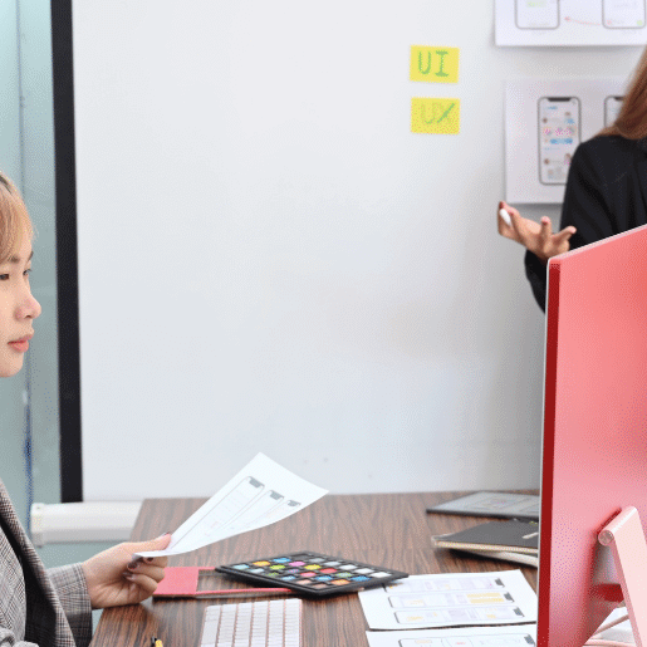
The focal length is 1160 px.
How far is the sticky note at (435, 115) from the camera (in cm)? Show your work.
Edges: (410, 115), (460, 115)
Actual size ~ 11.4 cm
Apparent size = 460 - 410 = 50 px
Distance from the camera = focal length * actual size / apparent size = 1160 * 11.4 / 50 = 264.5 cm
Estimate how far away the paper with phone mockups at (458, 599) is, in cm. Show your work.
Edges: (362, 605), (537, 595)
Actual size ~ 21.6 cm
Apparent size = sqrt((537 - 362)**2 + (605 - 595)**2) = 175 px
Distance from the camera = focal length * actual size / apparent size = 1160 * 21.6 / 175 = 143.2 cm
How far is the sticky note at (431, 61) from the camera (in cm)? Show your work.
Edges: (410, 64), (458, 64)
Actual size ~ 11.2 cm
Apparent size = 458 - 410 = 48 px
Distance from the camera = focal length * actual size / apparent size = 1160 * 11.2 / 48 = 270.7 cm
